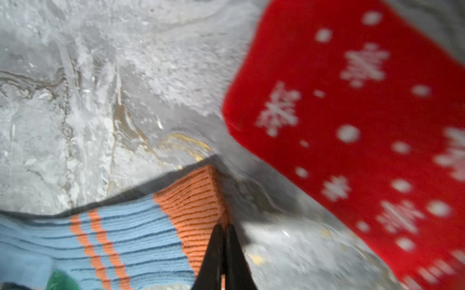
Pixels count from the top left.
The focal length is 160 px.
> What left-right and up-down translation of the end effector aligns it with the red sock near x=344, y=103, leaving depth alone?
Roughly 0.055 metres right and 0.069 metres up.
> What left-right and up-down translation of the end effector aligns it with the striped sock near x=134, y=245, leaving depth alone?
Roughly 0.070 metres left and 0.032 metres down.
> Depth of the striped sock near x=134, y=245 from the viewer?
Its depth is about 0.123 metres.
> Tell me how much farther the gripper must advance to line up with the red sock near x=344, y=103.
About 0.014 metres, forward only.
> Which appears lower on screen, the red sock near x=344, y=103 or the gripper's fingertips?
The gripper's fingertips are lower in the photo.
